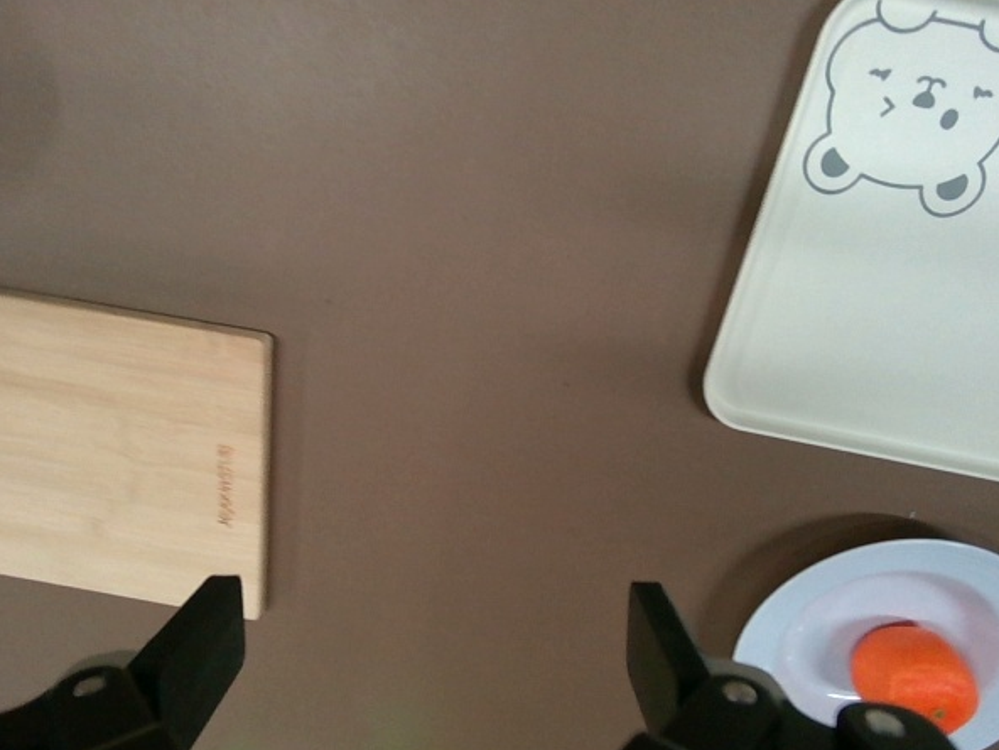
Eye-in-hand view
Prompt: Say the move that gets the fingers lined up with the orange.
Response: Before approaching the orange, the arm must first move 30.9 centimetres to the right and 17.0 centimetres down.

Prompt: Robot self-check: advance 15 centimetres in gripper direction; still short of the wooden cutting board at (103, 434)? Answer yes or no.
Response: Yes

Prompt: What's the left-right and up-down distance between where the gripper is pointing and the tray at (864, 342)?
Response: In its own frame, the gripper should go toward the tray at (864, 342) by 25.6 centimetres to the right and 5.8 centimetres up.

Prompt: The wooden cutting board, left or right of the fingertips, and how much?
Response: To line the gripper up with the wooden cutting board, it needs to move 25.9 centimetres to the left.

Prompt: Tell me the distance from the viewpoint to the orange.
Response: The depth of the orange is 45.4 centimetres.

